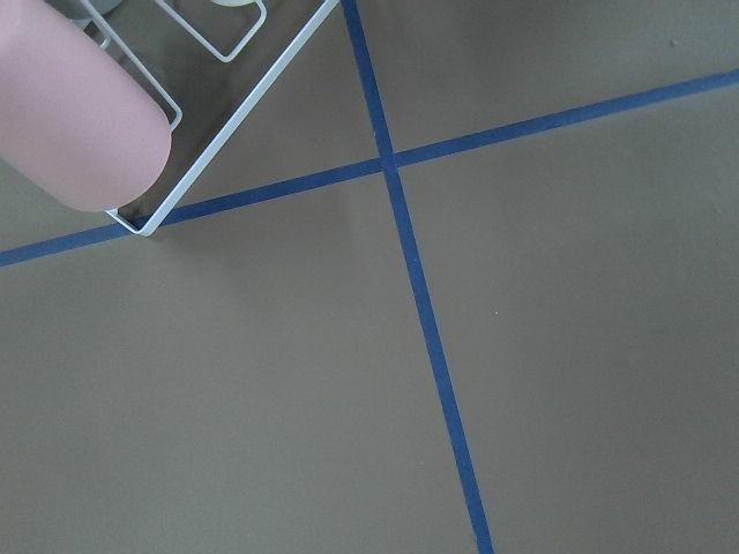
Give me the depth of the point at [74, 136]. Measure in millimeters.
approximately 258 millimeters
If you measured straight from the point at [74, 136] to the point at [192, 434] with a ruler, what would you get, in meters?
approximately 0.203 meters
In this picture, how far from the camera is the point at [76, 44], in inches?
approximately 9.8 inches
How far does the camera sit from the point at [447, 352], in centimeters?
approximately 35.8 centimeters
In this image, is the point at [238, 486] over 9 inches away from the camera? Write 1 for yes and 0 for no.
1
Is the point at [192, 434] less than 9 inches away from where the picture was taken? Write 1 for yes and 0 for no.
0
